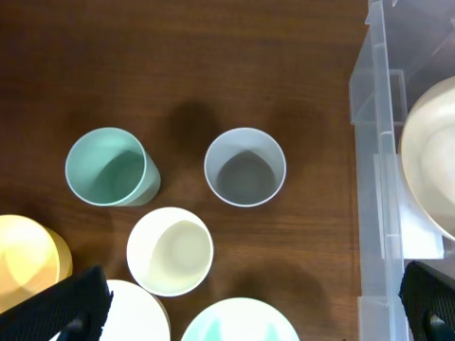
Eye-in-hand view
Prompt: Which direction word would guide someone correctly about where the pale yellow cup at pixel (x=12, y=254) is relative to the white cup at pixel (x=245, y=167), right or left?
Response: left

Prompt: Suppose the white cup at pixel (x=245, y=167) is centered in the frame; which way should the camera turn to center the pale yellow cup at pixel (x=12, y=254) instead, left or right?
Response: left

